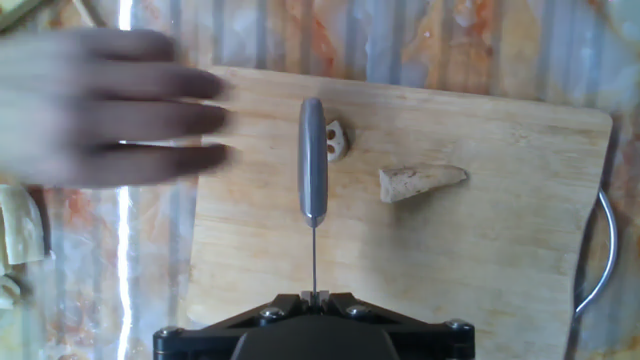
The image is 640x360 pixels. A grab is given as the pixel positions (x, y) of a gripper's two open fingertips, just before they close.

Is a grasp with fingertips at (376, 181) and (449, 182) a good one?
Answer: No

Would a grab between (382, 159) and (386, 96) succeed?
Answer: No

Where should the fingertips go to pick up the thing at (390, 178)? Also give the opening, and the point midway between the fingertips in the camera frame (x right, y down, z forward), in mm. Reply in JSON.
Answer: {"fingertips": [[409, 146], [415, 217]], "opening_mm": 60, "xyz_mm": [75, 5, 379]}

